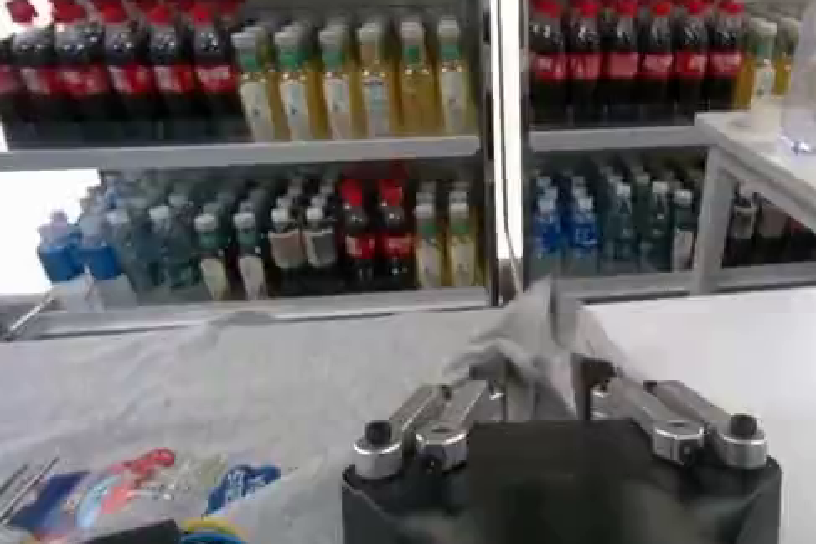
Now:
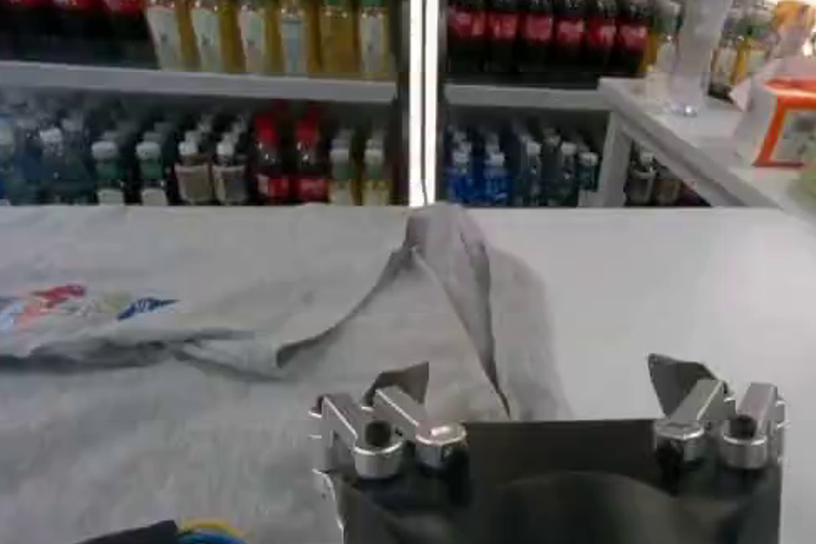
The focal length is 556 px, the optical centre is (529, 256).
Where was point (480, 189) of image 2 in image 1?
[568, 237]
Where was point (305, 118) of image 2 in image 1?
[389, 176]
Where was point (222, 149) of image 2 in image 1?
[311, 214]
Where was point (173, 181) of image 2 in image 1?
[267, 247]
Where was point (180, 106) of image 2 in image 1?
[272, 172]
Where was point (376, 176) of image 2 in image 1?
[461, 231]
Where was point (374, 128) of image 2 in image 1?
[457, 180]
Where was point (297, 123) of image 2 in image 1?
[381, 181]
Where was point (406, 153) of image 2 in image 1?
[491, 204]
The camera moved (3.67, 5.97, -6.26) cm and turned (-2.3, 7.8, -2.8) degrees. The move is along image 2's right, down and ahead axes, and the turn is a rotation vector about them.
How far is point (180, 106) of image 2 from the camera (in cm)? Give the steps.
Same point in image 1: (272, 172)
Lens distortion: small
Corrected for the turn = (272, 172) rotated by (2.3, -7.8, 2.8) degrees = (176, 126)
Parallax in y = 126 - 106 = 20 px
Pixels from centre = 126 - 256 = -130 px
Depth = (focal length * move down - pixels from centre * move ahead) / parallax = (556 * 5.97 - (-130) * (-6.26)) / 20 = (3319.32 - 813.8) / 20 = 2505.52 / 20 = 125.3 cm
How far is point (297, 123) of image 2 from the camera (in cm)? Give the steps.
Same point in image 1: (381, 181)
Lens distortion: small
Corrected for the turn = (381, 181) rotated by (2.3, -7.8, 2.8) degrees = (300, 145)
Parallax in y = 145 - 123 = 22 px
Pixels from centre = 145 - 256 = -111 px
Depth = (focal length * move down - pixels from centre * move ahead) / parallax = (556 * 5.97 - (-111) * (-6.26)) / 22 = (3319.32 - 694.86) / 22 = 2624.46 / 22 = 119.3 cm
